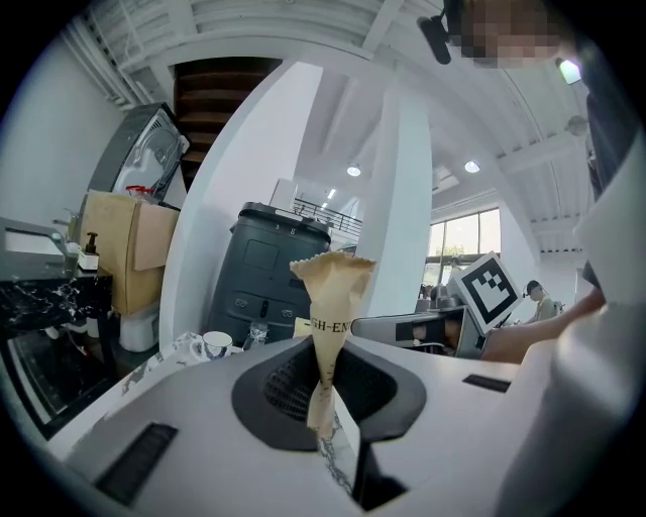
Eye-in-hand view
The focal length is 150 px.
Depth to the surface at (441, 261), please.
about 5.281 m

What's the length of the vector from the surface at (289, 142) to the surface at (441, 261)?
about 6.582 m

The surface at (390, 238) and the surface at (279, 218): which of them is farther from the lens?
the surface at (279, 218)

please estimate depth for the surface at (337, 127)
about 3.838 m

Under 0.1 m from the camera, the surface at (301, 349)? (Y/N)
Y

Determine whether the surface at (289, 142) is positioned farther from the camera than the surface at (201, 216). (Y/N)
Y

Give me the direct distance from the surface at (337, 127) to the surface at (390, 238).
about 5.240 m

